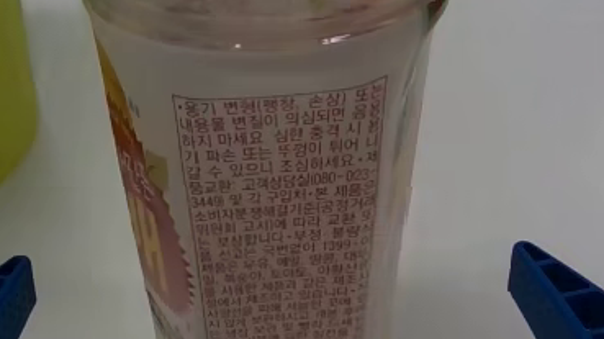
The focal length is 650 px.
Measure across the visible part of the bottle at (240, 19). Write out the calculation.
Real size ≈ 5.6 cm
Edge pixels: (92, 19), (434, 19)
Apparent size = 434 - 92 = 342 px
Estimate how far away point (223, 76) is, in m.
0.099
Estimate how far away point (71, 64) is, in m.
0.347
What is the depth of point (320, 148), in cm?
10.9
